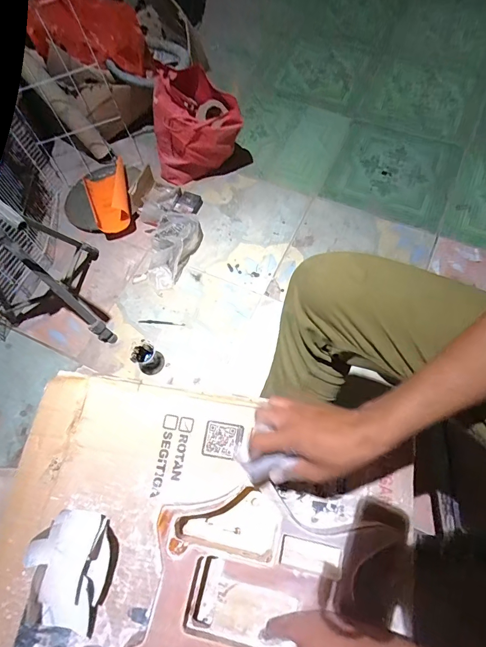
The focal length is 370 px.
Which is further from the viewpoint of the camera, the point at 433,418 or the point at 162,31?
the point at 162,31

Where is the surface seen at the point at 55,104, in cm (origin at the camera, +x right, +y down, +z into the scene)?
(-58.2, -68.1, 117.0)

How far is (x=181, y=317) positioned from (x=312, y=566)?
756mm

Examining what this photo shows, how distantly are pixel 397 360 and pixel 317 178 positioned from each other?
1034 millimetres

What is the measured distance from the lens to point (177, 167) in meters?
1.229

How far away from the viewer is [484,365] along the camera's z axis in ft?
1.126

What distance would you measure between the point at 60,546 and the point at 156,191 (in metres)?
1.020

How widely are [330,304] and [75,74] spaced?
118.1cm

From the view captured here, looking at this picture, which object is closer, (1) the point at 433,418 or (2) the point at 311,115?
(1) the point at 433,418

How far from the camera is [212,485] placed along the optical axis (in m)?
0.499

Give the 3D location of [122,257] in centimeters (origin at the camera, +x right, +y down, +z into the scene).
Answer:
(-37.8, -20.6, 117.0)

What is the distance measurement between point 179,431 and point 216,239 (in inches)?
30.22

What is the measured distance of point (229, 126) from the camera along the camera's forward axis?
110.1 centimetres

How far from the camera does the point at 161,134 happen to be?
1134mm

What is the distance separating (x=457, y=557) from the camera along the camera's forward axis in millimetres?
782

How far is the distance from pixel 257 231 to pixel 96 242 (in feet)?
1.667

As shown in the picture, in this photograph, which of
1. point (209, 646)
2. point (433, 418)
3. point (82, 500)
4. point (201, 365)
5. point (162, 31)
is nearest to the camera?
point (433, 418)

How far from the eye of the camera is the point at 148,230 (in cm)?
119.3

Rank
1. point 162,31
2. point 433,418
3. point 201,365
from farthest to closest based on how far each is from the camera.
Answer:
1. point 162,31
2. point 201,365
3. point 433,418

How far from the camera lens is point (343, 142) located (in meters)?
1.291

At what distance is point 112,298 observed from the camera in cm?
112.5

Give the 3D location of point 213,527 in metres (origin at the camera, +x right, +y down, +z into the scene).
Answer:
(-0.038, 0.263, 0.480)

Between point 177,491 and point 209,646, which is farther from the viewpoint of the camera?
point 177,491
